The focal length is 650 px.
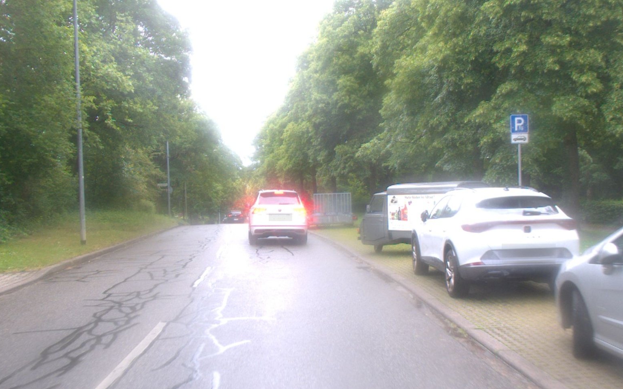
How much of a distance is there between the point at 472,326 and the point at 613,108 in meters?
10.7

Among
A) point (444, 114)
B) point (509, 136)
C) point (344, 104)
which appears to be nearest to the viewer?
point (509, 136)

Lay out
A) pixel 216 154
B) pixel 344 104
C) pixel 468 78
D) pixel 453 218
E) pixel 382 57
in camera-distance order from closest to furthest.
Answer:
pixel 453 218 < pixel 468 78 < pixel 382 57 < pixel 344 104 < pixel 216 154

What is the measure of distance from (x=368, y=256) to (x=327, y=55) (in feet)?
91.1

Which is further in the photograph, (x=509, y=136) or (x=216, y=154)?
(x=216, y=154)

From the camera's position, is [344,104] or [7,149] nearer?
[7,149]

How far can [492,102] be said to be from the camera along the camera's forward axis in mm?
16884

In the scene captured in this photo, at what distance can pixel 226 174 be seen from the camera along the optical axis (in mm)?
74071

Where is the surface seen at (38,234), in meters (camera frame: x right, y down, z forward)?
(-8.98, 1.27, 21.45)

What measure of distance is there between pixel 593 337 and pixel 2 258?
1373cm

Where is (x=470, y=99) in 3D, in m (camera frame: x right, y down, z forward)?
(5.21, -2.96, 21.23)

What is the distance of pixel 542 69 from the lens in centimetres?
1644

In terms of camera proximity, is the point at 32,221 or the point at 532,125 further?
the point at 32,221

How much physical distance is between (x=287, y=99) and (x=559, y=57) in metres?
36.6

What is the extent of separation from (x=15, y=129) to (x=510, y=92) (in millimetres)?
13722

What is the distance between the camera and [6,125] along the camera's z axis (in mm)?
18329

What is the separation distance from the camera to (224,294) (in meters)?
9.99

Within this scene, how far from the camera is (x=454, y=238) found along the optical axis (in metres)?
9.17

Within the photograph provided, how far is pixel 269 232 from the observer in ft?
63.5

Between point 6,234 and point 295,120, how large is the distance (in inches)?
1412

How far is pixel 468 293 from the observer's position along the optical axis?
9209 millimetres

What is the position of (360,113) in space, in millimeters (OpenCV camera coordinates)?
(3078, -4868, 41064)

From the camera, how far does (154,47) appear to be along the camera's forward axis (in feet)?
110
